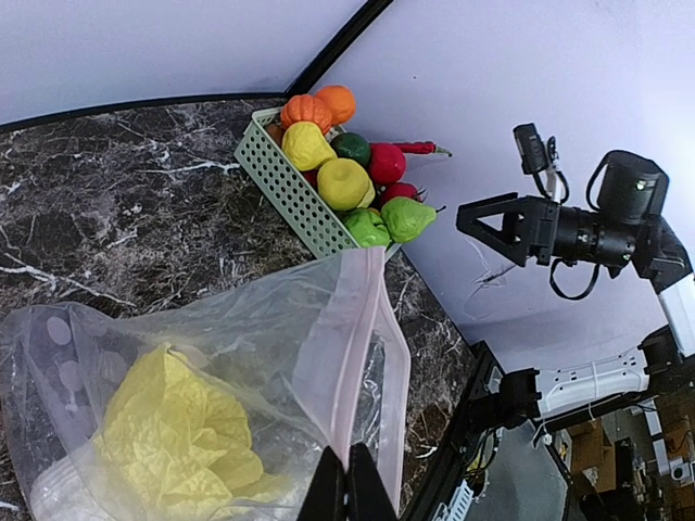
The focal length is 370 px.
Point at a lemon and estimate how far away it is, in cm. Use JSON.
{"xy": [307, 149], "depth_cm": 50.1}
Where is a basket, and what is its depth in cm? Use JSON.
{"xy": [258, 154], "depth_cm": 53.2}
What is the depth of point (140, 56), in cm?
42.5
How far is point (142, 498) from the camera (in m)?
0.194
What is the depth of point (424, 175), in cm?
74.7
